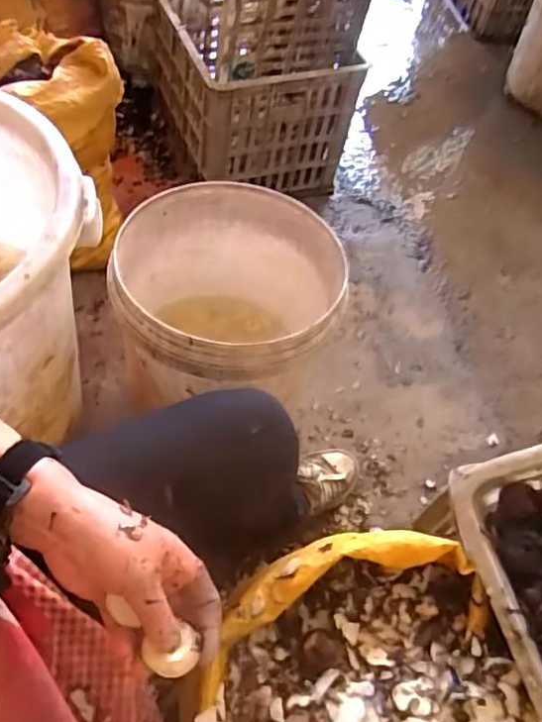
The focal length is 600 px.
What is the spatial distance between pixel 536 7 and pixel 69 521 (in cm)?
191.5

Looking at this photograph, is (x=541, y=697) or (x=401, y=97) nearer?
(x=541, y=697)

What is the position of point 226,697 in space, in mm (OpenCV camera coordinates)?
(-42, 293, 501)

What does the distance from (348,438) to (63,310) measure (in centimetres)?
57.7

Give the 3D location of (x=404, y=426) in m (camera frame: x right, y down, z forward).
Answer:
(0.229, 0.123, 1.116)

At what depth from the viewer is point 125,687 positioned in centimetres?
47.2

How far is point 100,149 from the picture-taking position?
3.570 feet

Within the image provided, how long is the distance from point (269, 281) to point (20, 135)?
1.382 ft

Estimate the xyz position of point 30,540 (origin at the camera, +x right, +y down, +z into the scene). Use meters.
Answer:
(-0.161, 0.120, 0.372)

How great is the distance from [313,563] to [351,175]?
122.7cm

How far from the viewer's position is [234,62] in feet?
3.942

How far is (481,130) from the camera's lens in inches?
75.10

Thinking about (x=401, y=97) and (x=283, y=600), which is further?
(x=401, y=97)

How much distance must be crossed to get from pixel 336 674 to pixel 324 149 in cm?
117.2

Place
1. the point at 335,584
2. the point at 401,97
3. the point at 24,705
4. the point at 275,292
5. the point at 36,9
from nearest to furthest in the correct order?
the point at 24,705
the point at 335,584
the point at 275,292
the point at 36,9
the point at 401,97

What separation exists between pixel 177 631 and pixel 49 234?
15.76 inches

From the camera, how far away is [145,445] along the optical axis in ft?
1.708

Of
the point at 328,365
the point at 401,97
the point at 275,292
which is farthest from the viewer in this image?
the point at 401,97

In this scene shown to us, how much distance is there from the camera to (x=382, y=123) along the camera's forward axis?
1.784 m

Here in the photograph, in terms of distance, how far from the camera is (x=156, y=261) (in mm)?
904

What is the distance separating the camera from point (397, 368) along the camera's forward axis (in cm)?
118.7

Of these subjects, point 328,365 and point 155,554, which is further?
point 328,365

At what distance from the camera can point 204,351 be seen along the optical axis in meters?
0.690
